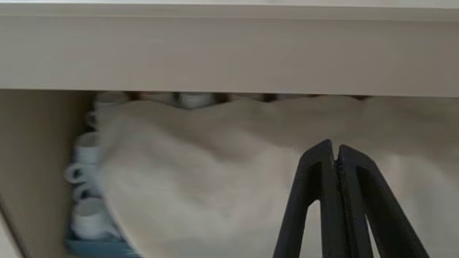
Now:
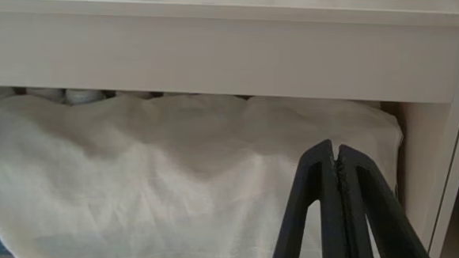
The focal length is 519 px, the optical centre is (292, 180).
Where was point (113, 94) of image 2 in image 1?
[231, 98]
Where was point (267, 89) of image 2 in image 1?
[447, 90]
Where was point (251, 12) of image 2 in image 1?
[449, 13]
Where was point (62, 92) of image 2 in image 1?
[176, 97]
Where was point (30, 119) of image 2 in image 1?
[154, 124]
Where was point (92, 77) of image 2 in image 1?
[271, 81]
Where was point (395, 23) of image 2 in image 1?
out of view
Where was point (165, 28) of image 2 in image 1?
[358, 31]
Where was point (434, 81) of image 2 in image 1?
out of view
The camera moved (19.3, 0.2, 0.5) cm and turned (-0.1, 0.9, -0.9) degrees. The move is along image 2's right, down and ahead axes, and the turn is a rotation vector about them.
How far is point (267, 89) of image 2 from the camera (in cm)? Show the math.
In image 1: (447, 90)
Lens distortion: small
Without the rotation = (447, 90) rotated by (0.1, -0.9, 0.9) degrees = (440, 92)
Shift in x = 440 − 267 = 173 px
Pixels from centre = 440 − 292 = 148 px
Depth = (focal length × move right − pixels from centre × move ahead) / shift = (519 × 19.3 − 148 × 0.5) / 173 = (10016.7 − 74) / 173 = 9942.7 / 173 = 57.5 cm
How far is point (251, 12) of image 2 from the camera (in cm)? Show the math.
In image 1: (449, 13)
Lens distortion: small
Without the rotation = (449, 13) rotated by (0.1, -0.9, 0.9) degrees = (443, 15)
Shift in x = 443 − 251 = 192 px
Pixels from centre = 443 − 292 = 151 px
Depth = (focal length × move right − pixels from centre × move ahead) / shift = (519 × 19.3 − 151 × 0.5) / 192 = (10016.7 − 75.5) / 192 = 9941.2 / 192 = 51.8 cm
